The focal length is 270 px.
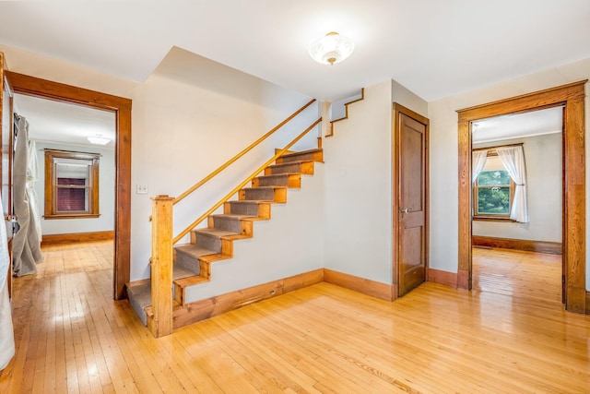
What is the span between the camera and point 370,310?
2699mm

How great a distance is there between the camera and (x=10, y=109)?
2.41 m

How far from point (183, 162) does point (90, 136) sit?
13.1ft

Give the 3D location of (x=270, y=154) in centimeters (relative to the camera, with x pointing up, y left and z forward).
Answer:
(68, 39, 435)

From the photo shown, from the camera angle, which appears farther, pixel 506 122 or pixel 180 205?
pixel 506 122

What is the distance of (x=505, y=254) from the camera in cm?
544

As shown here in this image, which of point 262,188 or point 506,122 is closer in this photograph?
point 262,188

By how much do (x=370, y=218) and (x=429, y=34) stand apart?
184 cm

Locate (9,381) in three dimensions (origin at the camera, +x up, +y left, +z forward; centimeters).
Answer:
(-111, 171, 163)

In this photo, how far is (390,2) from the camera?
1805 millimetres

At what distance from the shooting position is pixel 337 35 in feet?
6.79

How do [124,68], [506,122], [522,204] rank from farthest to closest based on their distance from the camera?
[522,204] > [506,122] > [124,68]

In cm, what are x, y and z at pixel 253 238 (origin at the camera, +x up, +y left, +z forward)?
(-44, 44, 286)

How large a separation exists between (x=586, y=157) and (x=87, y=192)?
9.27 m

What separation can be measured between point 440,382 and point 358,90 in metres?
2.95

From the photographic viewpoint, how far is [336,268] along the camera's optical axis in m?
3.50

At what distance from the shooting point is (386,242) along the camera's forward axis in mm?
2992

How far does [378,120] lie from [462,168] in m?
1.26

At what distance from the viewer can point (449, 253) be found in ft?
11.4

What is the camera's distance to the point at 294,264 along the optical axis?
3.29 metres

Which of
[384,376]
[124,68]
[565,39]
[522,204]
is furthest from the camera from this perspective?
[522,204]

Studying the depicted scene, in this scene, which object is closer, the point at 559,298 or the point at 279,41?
the point at 279,41

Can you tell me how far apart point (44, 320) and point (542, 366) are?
3.92 m
